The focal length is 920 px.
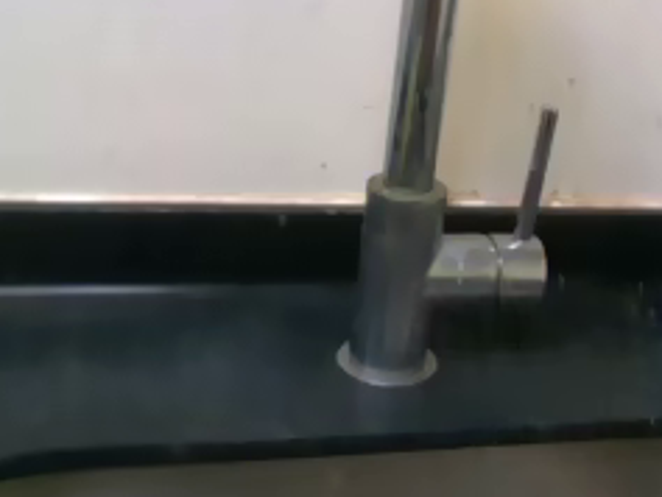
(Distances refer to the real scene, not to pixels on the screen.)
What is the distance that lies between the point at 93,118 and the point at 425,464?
23.9 centimetres

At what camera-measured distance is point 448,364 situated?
1.482 ft

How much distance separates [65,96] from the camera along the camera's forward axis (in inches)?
18.40

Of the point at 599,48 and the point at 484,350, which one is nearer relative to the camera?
the point at 484,350

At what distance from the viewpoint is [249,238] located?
49.9 cm

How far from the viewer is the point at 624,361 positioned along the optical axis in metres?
0.470

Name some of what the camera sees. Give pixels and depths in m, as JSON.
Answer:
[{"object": "tap", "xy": [423, 79], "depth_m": 0.386}]

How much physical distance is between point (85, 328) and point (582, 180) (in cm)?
29.8

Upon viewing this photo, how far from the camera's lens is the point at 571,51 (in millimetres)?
513

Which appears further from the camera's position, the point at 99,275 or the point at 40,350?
the point at 99,275

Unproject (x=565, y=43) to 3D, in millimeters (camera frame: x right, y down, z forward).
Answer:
(134, -116, 510)

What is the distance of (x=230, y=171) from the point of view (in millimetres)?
498

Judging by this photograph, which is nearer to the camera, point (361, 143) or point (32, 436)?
point (32, 436)

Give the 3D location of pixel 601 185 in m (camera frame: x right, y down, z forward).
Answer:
(0.167, -0.039, 0.551)

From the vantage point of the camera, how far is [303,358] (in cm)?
44.6

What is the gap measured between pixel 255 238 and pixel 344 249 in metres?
0.050

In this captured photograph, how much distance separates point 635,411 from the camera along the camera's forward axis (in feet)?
1.408

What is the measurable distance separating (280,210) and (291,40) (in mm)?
90
